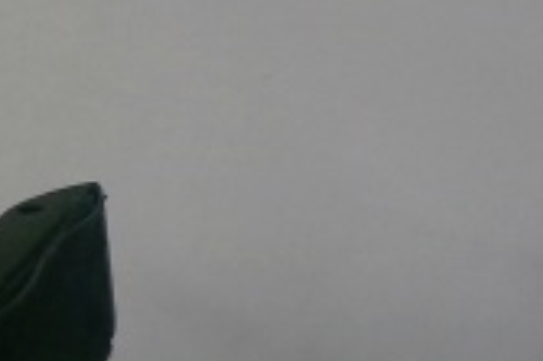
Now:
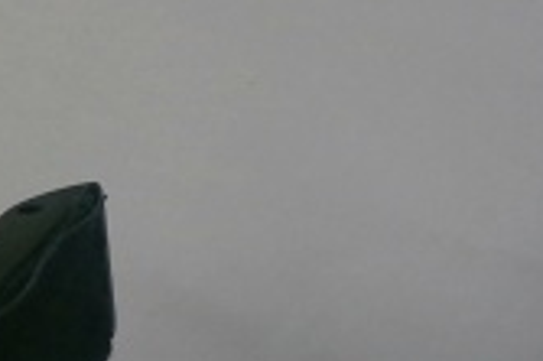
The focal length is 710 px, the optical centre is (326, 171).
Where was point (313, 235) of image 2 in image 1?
[322, 232]
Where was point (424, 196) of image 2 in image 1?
[433, 193]
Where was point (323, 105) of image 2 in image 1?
[331, 102]
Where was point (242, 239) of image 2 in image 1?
[250, 235]
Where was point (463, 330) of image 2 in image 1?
[473, 327]
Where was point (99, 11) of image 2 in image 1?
[105, 7]
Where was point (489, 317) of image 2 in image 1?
[499, 314]
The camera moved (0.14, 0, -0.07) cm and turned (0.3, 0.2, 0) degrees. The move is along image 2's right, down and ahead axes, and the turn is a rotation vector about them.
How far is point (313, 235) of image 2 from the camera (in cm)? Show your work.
In image 1: (322, 232)
Lens distortion: small
Corrected for the turn = (322, 232) rotated by (-0.3, -0.2, 0) degrees = (320, 236)
Parallax in x = 320 − 313 = 7 px, too small to triangulate
Estimated depth ≈ 15.7 cm
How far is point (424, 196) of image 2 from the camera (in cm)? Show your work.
In image 1: (433, 193)
Lens distortion: small
Corrected for the turn = (433, 193) rotated by (-0.3, -0.2, 0) degrees = (430, 197)
Parallax in x = 430 − 424 = 6 px, too small to triangulate
Estimated depth ≈ 16.2 cm
